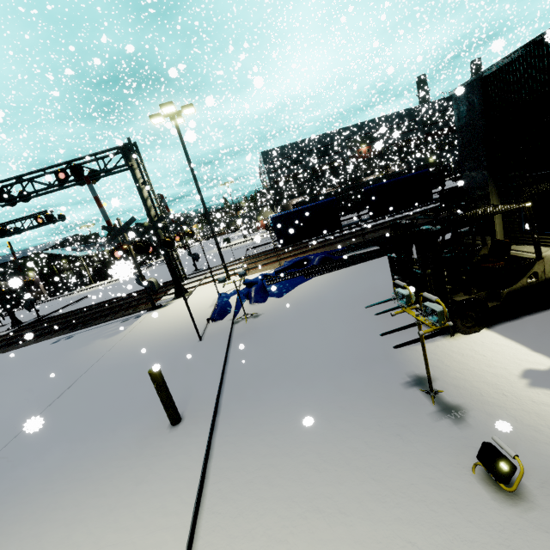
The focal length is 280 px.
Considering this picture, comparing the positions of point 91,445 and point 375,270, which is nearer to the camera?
point 91,445

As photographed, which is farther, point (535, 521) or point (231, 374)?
point (231, 374)

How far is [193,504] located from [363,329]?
4.90m

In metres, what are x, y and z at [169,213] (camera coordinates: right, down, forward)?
(-9.62, -5.61, 25.12)

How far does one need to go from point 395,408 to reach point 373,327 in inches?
107

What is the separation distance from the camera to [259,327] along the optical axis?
8.86 meters

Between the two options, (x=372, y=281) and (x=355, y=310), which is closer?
(x=355, y=310)

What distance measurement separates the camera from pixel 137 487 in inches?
159

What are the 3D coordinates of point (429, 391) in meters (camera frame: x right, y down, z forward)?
(2.40, 1.81, 4.28)

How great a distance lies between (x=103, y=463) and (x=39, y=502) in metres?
0.90

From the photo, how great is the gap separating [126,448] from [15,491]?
6.26ft

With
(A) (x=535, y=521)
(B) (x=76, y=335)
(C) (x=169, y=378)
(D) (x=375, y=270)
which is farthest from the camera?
(B) (x=76, y=335)

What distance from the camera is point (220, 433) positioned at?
4.81m

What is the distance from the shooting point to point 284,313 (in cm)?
947

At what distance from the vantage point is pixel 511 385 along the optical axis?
4.04m

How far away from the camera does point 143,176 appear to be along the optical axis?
14.9 meters

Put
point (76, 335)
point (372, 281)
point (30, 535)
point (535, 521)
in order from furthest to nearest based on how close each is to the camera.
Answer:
point (76, 335) > point (372, 281) > point (30, 535) > point (535, 521)

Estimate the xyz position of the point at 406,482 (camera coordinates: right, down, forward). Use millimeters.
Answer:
(1527, 2403, 3184)

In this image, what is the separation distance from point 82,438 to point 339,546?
5403 millimetres

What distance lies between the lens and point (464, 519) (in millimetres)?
2713

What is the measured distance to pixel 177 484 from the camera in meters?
3.89

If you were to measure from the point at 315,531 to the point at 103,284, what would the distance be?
5200 cm

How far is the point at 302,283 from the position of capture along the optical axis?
39.9 feet
